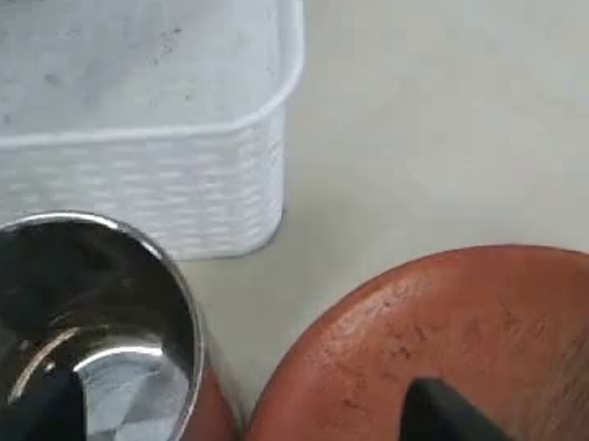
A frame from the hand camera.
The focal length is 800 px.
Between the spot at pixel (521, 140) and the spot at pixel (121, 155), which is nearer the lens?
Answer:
spot at pixel (121, 155)
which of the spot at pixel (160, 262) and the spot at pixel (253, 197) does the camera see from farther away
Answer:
spot at pixel (253, 197)
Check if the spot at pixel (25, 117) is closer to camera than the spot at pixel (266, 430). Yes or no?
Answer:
No
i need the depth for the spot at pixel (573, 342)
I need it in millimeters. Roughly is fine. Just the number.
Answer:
224
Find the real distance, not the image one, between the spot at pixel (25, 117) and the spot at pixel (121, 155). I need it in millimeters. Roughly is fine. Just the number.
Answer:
113
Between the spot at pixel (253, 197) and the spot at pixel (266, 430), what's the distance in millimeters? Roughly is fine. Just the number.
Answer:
61
